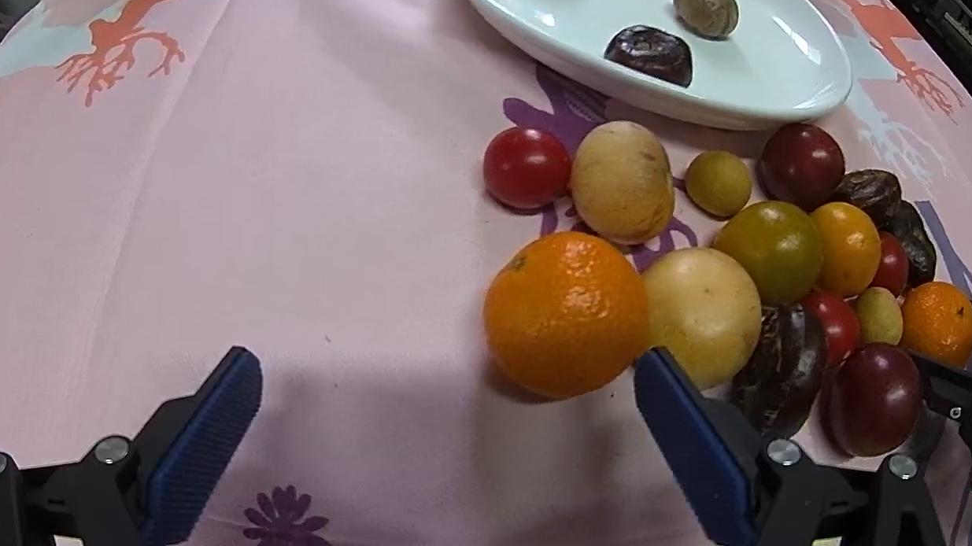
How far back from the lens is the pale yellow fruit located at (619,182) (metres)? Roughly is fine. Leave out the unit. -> 0.15
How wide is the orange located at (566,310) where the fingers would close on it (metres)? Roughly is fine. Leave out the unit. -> 0.04
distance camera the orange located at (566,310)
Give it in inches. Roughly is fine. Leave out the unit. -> 4
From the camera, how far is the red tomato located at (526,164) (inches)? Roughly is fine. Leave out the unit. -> 6
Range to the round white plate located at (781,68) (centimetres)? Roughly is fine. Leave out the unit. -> 23
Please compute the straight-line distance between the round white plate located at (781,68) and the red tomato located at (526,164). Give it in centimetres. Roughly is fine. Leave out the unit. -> 20
